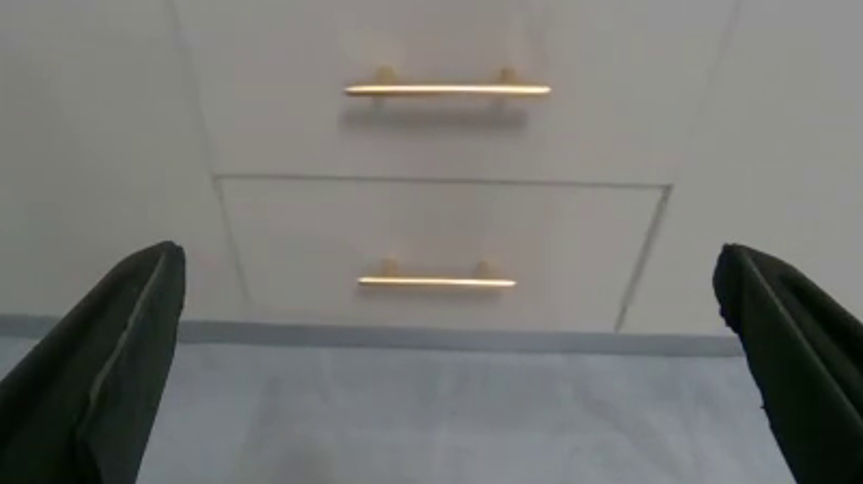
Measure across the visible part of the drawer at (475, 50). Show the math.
Physical size ≈ 41.8 cm
Edge pixels: (187, 44), (715, 55)
Size in the image = √((715 - 187)² + (55 - 44)²) = 528 px
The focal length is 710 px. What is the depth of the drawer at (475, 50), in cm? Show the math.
Depth = focal length · physical size / size in the image = 710 · 41.8 / 528 = 56.2 cm
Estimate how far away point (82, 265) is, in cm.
77.1
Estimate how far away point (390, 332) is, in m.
0.857
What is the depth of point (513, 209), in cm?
68.9
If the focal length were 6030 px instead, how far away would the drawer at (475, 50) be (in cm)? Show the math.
Depth = focal length · physical size / size in the image = 6030 · 41.8 / 528 = 477.4 cm
